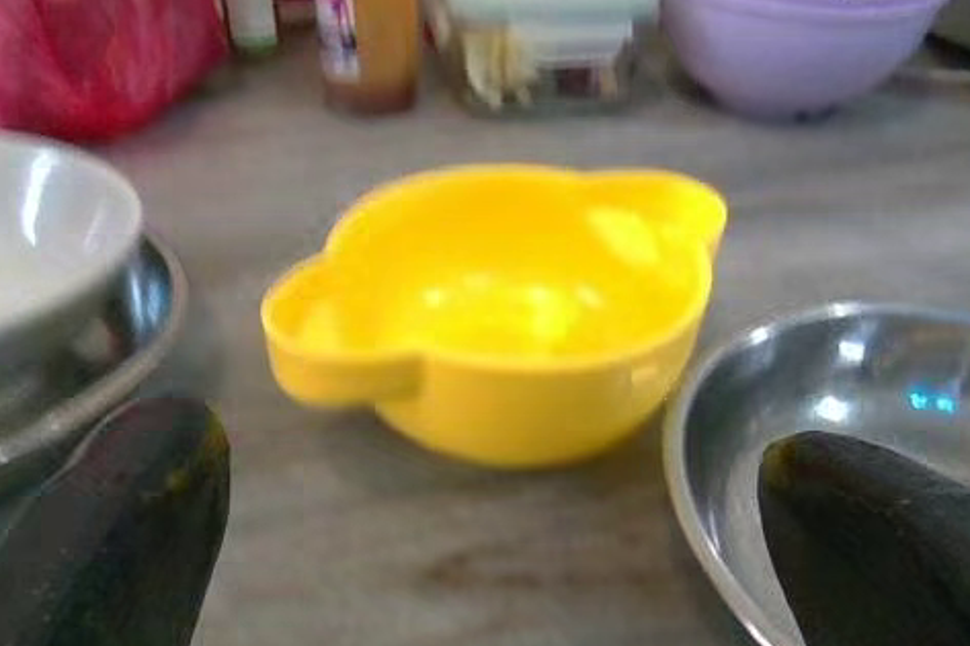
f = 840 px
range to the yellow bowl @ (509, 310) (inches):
10.9
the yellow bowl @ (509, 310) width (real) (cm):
11.1
